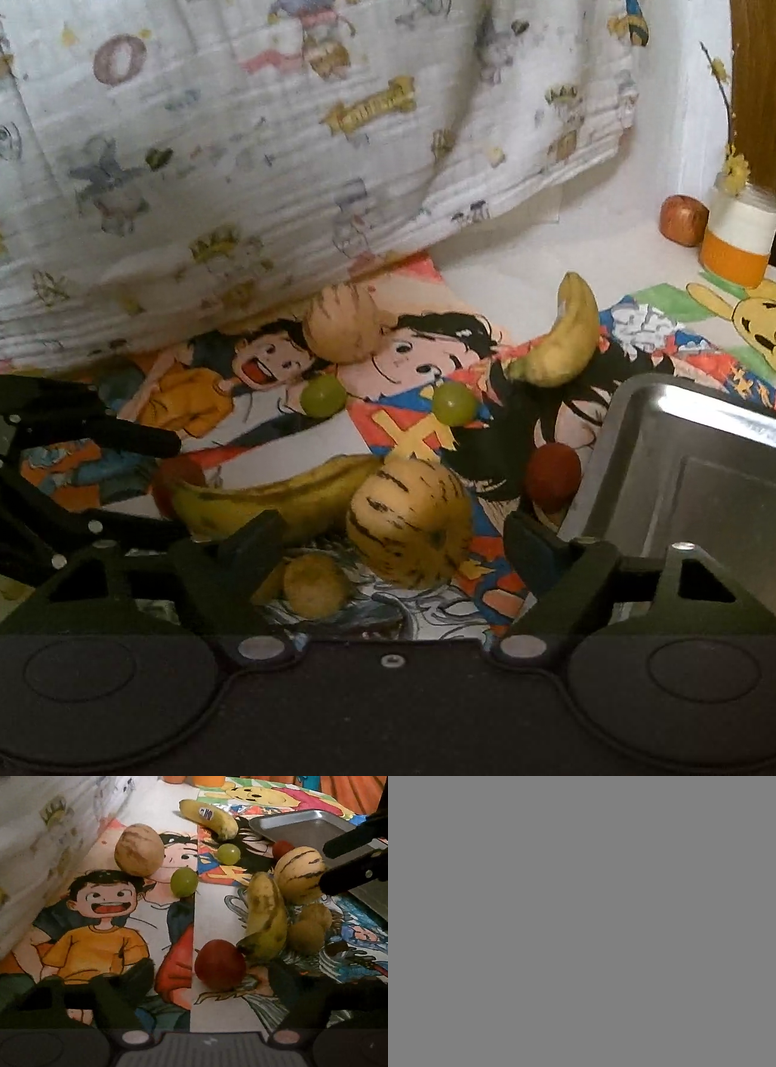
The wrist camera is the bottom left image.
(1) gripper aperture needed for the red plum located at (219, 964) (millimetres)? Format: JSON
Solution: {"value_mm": 32}
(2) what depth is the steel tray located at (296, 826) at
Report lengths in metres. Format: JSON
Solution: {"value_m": 0.404}
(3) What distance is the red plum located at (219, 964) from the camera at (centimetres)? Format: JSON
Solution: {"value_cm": 14.8}
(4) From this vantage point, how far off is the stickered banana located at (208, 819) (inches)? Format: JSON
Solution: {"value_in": 13.9}
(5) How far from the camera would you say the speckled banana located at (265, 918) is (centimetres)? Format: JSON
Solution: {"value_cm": 17.5}
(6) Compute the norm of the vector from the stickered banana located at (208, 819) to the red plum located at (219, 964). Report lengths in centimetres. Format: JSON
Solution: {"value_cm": 25.4}
